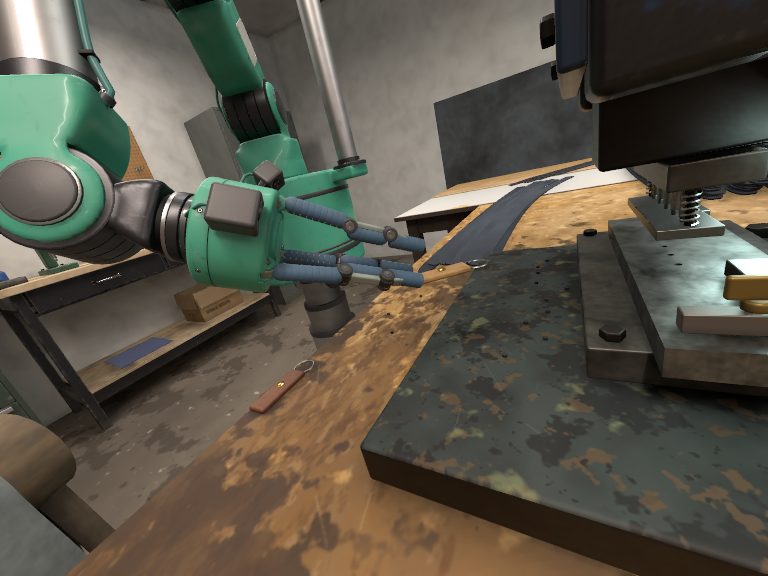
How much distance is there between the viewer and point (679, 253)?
0.276 meters

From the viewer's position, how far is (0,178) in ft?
0.705

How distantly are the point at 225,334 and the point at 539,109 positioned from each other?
335.8 centimetres

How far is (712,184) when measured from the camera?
0.214m

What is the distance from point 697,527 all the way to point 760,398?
0.349ft

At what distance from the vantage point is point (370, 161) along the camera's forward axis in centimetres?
353.8

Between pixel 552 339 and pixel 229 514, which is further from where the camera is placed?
pixel 552 339

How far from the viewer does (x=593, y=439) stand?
183 mm

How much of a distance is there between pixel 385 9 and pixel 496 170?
71.18 inches

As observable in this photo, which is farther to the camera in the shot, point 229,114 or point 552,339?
point 229,114

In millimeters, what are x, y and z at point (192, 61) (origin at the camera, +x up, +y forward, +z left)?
(2064, 2795, 1745)

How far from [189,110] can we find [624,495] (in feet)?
11.934

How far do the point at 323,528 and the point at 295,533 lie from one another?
0.065ft

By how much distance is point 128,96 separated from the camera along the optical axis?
2.381 meters

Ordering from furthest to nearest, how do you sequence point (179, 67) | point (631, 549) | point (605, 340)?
1. point (179, 67)
2. point (605, 340)
3. point (631, 549)

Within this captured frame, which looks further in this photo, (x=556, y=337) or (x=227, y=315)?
(x=227, y=315)

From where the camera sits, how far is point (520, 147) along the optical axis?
2.792m

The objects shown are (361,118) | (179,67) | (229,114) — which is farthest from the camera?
(361,118)

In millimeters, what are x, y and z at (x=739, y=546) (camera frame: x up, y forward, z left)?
(-107, 126, -146)

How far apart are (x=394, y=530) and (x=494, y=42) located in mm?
3381

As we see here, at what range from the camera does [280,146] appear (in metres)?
0.790

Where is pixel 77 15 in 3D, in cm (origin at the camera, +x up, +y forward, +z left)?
(23.7, 26.7, 26.6)

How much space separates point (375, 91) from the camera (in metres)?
3.191
